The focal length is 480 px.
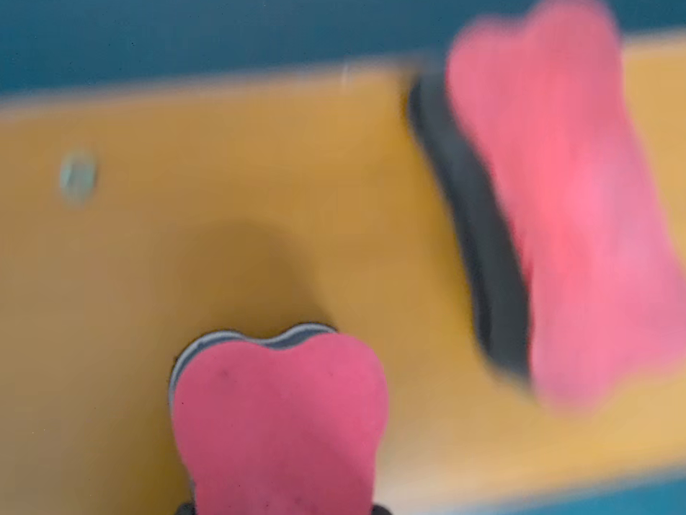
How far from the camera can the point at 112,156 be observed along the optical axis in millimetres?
102

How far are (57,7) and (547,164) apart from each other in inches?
9.38

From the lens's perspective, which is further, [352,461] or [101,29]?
[101,29]

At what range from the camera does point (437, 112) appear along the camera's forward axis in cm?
10.8

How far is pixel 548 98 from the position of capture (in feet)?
0.339

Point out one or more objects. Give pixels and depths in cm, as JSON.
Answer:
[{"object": "red eraser", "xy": [277, 433], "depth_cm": 8.1}]

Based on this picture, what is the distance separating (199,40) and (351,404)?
0.212 meters

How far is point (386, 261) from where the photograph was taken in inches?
4.49

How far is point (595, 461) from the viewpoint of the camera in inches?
4.94

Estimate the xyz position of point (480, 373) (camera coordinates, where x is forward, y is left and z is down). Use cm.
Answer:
(11.8, -3.1, 2.6)

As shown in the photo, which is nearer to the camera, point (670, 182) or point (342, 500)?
point (342, 500)

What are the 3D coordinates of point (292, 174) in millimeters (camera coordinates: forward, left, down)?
(110, 12, -18)

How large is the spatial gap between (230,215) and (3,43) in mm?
199

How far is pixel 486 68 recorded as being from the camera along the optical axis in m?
0.103

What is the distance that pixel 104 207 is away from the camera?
101mm

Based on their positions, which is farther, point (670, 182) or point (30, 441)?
point (670, 182)

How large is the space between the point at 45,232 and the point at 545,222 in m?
0.104

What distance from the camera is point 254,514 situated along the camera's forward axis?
0.078m
